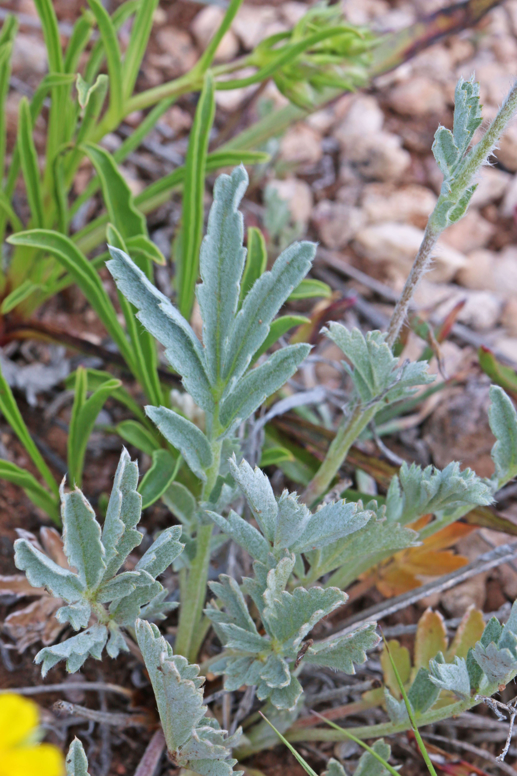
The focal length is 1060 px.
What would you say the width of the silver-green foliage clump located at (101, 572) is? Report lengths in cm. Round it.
3 centimetres, roughly.
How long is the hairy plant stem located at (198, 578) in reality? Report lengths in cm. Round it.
My estimate is 4 centimetres.
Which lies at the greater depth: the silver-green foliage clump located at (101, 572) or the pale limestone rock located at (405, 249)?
The pale limestone rock.
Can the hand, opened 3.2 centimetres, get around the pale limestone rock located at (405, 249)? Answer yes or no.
Yes
